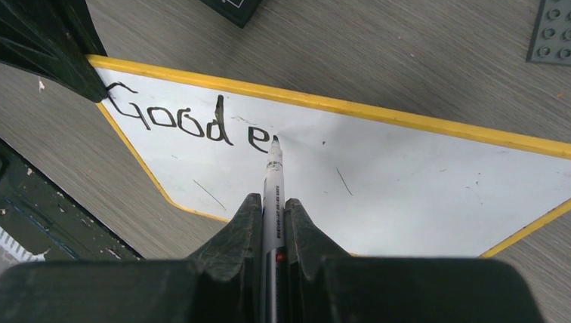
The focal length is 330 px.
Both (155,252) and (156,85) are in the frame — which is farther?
(155,252)

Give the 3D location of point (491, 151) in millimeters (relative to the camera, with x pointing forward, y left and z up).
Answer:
(158, -100, 5)

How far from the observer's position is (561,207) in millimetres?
176

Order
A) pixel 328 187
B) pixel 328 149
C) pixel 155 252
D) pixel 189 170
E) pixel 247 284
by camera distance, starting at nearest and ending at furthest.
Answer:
pixel 247 284 < pixel 328 149 < pixel 328 187 < pixel 189 170 < pixel 155 252

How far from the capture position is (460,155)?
166 millimetres

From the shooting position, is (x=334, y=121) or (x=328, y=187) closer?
(x=334, y=121)

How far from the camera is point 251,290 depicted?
0.264ft

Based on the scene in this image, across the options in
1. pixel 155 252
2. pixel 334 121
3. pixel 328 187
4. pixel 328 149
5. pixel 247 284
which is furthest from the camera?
pixel 155 252

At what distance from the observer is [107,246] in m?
0.421

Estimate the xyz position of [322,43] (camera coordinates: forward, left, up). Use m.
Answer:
(0.340, -0.038, 0.123)

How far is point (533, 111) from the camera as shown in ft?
1.000

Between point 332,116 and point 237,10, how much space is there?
8.76 inches

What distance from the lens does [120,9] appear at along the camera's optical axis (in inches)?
15.10

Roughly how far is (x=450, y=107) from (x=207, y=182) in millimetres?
243

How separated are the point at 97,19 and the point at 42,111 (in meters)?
0.144

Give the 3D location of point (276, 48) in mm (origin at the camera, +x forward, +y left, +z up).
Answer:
(350, 10, 121)

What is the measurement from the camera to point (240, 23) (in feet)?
1.092

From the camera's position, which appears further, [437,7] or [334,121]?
[437,7]

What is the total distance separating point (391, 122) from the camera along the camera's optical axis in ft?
0.530

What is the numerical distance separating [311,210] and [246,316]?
7.81 inches

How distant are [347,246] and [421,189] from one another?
0.418 feet

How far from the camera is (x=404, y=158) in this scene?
0.182 meters

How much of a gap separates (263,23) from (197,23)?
77 mm
